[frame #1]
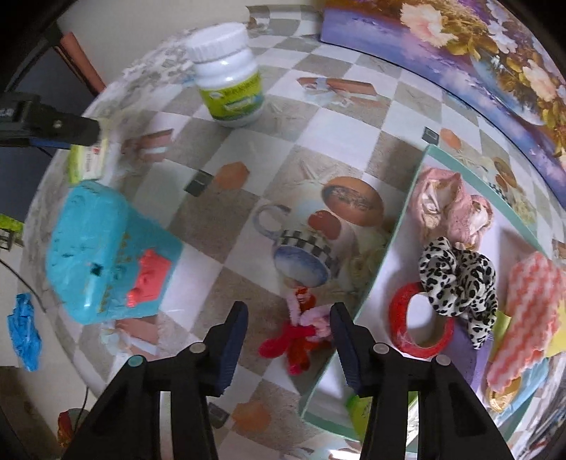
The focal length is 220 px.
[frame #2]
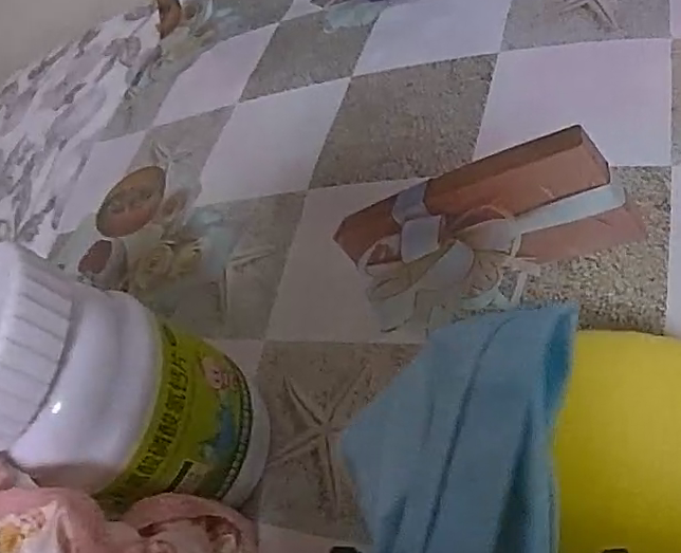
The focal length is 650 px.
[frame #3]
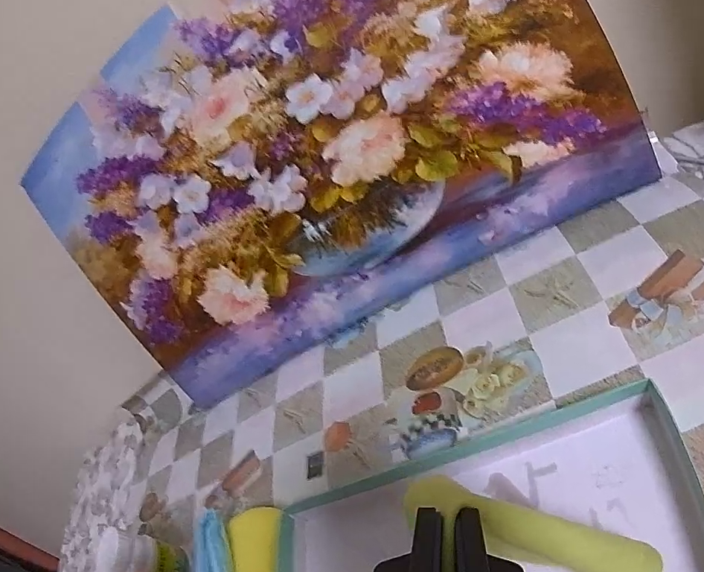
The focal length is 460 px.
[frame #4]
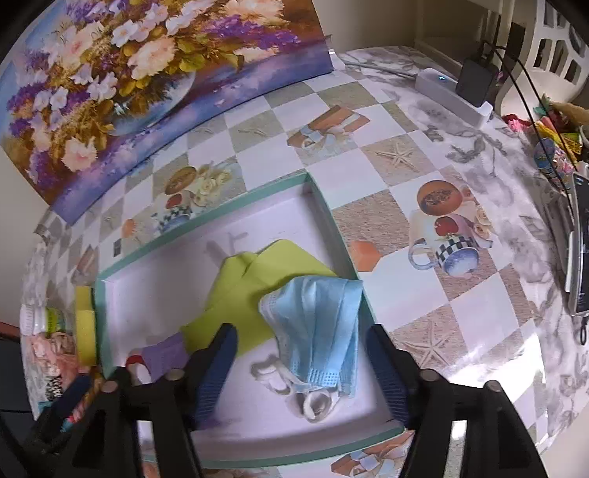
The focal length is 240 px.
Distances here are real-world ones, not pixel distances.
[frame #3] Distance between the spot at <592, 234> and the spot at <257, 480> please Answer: 391 mm
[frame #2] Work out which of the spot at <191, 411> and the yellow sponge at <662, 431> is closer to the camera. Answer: the yellow sponge at <662, 431>
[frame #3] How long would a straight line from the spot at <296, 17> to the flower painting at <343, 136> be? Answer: 125 mm
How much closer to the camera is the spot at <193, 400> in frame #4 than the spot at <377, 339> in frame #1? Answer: 77 mm
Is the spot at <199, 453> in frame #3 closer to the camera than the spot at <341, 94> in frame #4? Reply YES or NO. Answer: NO
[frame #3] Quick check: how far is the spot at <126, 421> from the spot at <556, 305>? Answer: 728 mm
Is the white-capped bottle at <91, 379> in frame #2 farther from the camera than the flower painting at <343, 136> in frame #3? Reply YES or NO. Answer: NO
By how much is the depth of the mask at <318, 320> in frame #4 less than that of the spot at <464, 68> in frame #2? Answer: 84 mm
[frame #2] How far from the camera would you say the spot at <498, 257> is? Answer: 193 mm
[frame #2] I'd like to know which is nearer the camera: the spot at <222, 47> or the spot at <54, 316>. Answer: the spot at <54, 316>
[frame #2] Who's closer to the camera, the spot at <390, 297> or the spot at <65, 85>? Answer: the spot at <390, 297>
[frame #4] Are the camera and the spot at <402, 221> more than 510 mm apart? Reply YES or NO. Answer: NO
